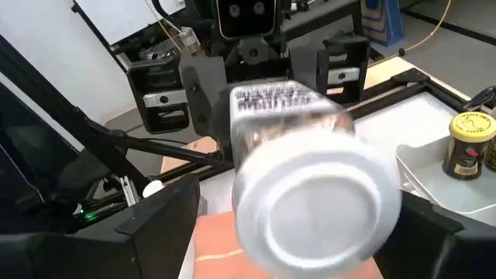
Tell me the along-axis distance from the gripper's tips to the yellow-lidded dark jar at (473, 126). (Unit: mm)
233
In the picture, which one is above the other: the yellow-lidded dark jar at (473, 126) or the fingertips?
the yellow-lidded dark jar at (473, 126)
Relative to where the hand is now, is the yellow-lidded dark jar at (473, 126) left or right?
right
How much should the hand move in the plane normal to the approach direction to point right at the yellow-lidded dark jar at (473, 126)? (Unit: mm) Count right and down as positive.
292, 47
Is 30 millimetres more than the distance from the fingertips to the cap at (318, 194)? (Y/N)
N
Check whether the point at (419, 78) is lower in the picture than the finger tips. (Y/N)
N
